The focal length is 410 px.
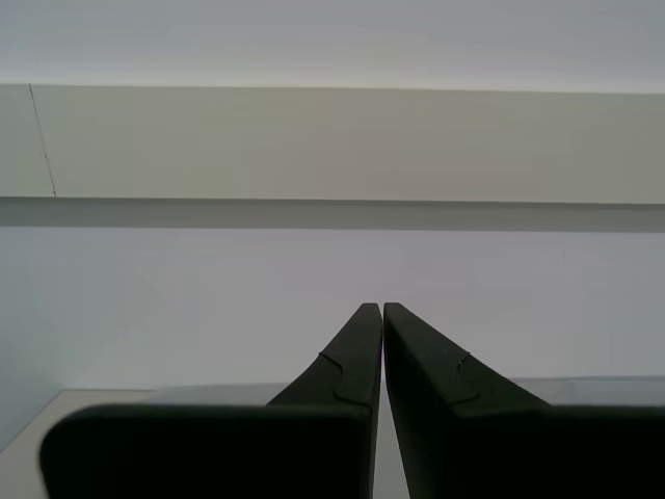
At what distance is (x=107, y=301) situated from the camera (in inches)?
21.39

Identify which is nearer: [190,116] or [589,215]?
[190,116]

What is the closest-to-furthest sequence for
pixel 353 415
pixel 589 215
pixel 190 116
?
pixel 353 415
pixel 190 116
pixel 589 215

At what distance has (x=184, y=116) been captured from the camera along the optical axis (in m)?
0.43

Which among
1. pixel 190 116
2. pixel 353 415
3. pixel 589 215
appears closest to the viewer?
pixel 353 415

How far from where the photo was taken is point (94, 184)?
448 mm

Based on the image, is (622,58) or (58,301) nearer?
(622,58)

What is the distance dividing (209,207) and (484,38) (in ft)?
1.21

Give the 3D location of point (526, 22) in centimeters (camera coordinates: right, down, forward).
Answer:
(19.7, -24.6, 43.1)

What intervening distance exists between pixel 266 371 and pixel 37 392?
0.33 meters

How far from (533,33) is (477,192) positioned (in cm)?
17.7

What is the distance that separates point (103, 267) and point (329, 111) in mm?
355

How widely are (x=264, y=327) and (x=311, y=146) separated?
0.851 feet

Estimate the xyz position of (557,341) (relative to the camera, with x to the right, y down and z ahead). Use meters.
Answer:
(0.308, 0.125, 0.578)

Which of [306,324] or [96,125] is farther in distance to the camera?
[306,324]

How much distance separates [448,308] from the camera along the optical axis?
0.56 m

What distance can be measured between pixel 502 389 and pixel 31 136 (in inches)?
20.88

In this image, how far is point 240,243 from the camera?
521 mm

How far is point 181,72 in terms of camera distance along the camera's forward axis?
1.433 ft

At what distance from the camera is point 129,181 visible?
1.466 feet

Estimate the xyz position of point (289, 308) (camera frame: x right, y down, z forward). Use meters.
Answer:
(-0.069, 0.074, 0.552)

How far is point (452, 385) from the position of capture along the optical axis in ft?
0.20

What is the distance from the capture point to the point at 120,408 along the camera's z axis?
1.36 inches
